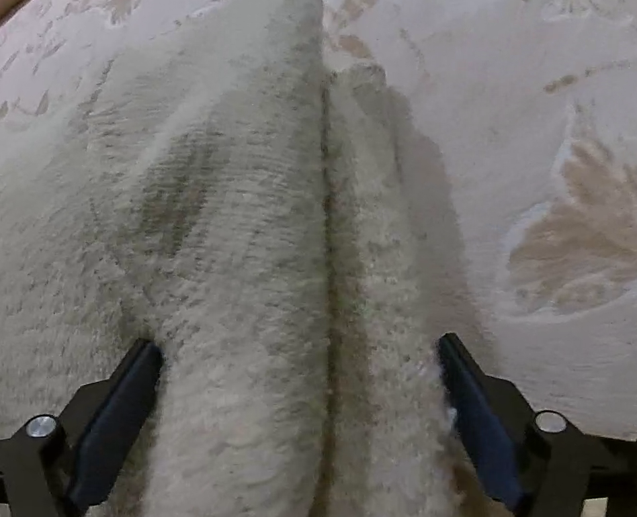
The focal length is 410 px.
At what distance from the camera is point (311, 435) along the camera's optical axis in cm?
8.7

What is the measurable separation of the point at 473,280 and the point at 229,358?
8.7 centimetres

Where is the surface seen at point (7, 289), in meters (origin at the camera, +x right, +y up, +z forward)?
(-0.112, -0.013, 0.118)

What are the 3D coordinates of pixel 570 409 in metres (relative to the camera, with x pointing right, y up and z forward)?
(0.082, -0.051, 0.110)

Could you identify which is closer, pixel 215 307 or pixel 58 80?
pixel 215 307

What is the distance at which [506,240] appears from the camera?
0.450ft

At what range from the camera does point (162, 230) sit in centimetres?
11.0

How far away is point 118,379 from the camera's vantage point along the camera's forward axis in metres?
0.088

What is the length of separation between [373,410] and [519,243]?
0.265 feet

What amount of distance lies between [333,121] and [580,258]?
0.324ft

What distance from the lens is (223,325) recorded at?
9.7cm

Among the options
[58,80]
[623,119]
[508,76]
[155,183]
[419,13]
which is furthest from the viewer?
[58,80]

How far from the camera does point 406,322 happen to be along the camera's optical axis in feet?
0.347

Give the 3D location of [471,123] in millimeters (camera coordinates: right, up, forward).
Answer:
(65, 55, 158)

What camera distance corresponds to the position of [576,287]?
0.402 ft

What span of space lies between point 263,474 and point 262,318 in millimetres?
36

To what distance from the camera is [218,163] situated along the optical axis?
10.8 cm

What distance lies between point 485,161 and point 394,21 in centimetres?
10.3

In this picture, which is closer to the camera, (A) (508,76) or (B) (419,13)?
(A) (508,76)

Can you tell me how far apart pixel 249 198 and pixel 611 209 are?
0.129 m

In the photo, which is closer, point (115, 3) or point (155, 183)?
point (155, 183)

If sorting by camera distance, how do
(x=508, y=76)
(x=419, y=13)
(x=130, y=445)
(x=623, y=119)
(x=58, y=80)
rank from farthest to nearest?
(x=58, y=80), (x=419, y=13), (x=508, y=76), (x=623, y=119), (x=130, y=445)

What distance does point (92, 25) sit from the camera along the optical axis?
0.343 m
